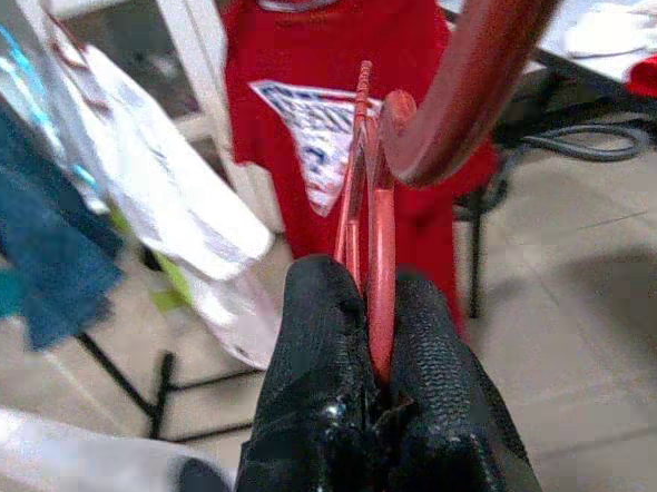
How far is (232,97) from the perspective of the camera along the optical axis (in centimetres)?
72.2

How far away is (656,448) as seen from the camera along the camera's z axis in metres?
0.818

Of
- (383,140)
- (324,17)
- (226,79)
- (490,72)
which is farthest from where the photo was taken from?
(226,79)

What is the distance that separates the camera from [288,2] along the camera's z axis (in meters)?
0.564

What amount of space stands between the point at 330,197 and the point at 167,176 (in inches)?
10.13

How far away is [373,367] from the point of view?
66 millimetres

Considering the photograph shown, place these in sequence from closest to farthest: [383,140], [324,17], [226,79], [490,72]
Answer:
[490,72] < [383,140] < [324,17] < [226,79]

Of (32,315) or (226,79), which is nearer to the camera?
(32,315)

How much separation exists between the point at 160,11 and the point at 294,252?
673mm

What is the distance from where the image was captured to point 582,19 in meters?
0.422

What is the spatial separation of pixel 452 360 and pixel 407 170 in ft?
0.091

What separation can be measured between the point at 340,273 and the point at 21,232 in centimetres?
58.9

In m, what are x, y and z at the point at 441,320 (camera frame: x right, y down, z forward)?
(0.018, 0.012, 0.071)

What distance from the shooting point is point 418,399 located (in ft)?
0.195

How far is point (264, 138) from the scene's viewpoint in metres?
0.732

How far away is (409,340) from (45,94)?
0.758m

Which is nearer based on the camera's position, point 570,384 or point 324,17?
point 324,17

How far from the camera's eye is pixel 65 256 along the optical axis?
567 millimetres

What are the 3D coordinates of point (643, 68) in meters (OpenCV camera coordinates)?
(0.246, -0.139, 0.347)

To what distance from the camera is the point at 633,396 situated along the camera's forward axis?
2.834ft

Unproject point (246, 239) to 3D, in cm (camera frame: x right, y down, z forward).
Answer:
(-10.7, -0.8, 58.4)

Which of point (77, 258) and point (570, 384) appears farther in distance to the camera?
point (570, 384)

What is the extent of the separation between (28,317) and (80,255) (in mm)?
95
